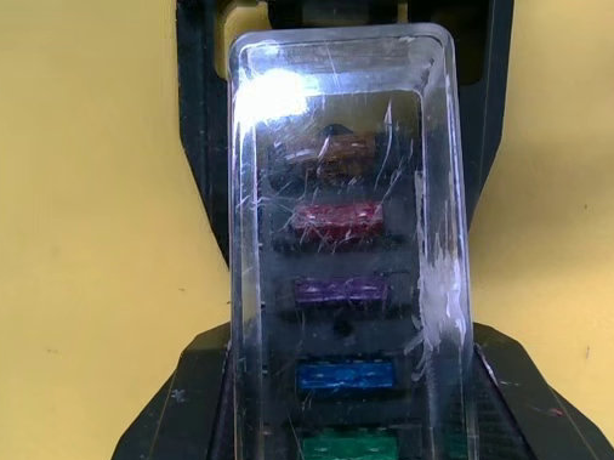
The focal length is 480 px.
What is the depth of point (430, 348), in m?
0.083
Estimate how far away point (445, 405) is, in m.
0.081
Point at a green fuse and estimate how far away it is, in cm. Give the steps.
Position in the image: (363, 446)
Edges: (302, 448), (397, 445)
Size in pixels = sqrt((397 - 302)^2 + (448 - 445)^2) = 95 px
True size: about 1.6 cm
Depth = focal length * true size / size in pixels = 480 * 1.6 / 95 = 8.1 cm
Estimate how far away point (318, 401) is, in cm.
8.4
